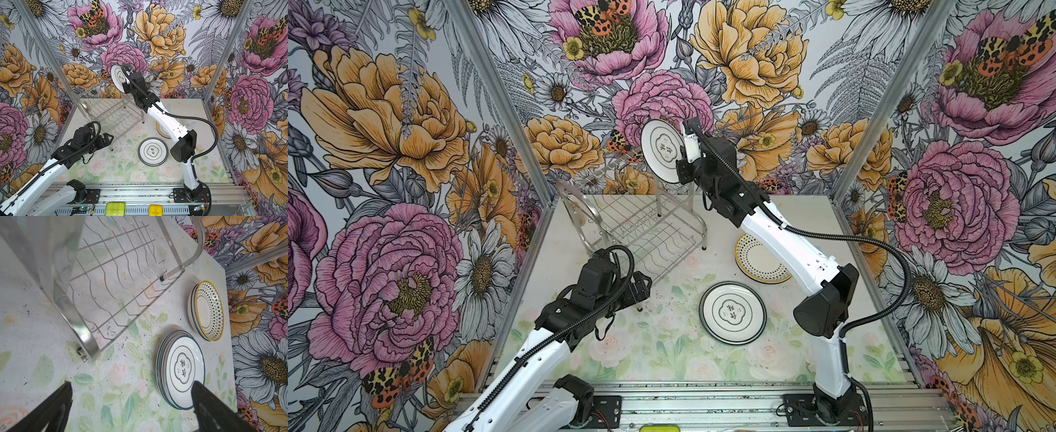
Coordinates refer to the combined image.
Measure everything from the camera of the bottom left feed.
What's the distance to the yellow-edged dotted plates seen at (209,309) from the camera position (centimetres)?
approx. 51.3 centimetres
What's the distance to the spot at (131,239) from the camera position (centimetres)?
approx. 33.2 centimetres
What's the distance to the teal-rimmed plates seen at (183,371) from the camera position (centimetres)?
approx. 36.8 centimetres
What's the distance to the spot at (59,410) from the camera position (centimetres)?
approx. 7.6 centimetres
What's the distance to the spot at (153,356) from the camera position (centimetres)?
approx. 33.8 centimetres
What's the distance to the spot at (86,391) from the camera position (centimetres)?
approx. 22.1 centimetres
